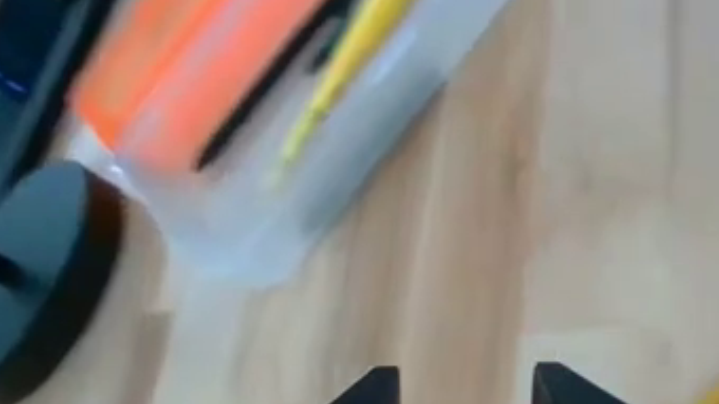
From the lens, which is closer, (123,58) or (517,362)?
(517,362)

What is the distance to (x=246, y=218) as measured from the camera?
0.315 metres

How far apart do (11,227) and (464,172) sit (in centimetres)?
29.8

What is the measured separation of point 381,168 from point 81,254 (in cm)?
17.7

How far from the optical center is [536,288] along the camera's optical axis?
20.7cm

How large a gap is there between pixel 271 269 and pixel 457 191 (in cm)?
8.1

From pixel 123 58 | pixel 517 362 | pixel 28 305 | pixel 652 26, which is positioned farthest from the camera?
pixel 123 58

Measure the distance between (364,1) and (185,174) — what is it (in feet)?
0.413

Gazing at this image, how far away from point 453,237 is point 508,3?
0.108 m

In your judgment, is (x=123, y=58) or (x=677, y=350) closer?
(x=677, y=350)

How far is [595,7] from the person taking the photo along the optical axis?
0.255 metres

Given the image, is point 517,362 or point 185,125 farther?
point 185,125

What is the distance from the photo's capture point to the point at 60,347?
0.357 metres

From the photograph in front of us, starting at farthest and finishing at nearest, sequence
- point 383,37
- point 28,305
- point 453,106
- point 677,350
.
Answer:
point 28,305 > point 383,37 > point 453,106 > point 677,350

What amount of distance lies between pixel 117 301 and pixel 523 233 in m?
0.228

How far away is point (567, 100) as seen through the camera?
0.786 feet

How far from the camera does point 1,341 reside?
0.358m

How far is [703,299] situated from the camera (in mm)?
174

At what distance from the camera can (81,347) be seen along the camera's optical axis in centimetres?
35.6

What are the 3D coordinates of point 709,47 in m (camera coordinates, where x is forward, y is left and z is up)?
(0.215, -0.111, 0.049)

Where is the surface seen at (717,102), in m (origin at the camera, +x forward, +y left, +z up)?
(0.202, -0.108, 0.030)

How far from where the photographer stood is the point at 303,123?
31.8 cm

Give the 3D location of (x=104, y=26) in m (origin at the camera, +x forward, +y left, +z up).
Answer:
(0.593, 0.206, 0.141)
